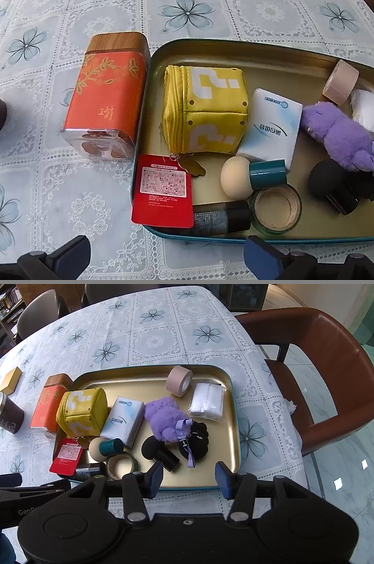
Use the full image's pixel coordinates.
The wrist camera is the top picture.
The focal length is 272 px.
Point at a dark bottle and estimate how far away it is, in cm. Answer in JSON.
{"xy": [220, 218], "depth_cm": 22.0}
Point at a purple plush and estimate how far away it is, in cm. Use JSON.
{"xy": [340, 136], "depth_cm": 21.3}
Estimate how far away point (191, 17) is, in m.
0.33
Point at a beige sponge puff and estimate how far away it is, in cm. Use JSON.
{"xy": [235, 176], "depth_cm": 22.5}
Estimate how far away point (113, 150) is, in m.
0.25
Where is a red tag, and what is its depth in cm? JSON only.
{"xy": [162, 194], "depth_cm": 23.4}
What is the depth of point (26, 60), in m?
0.34
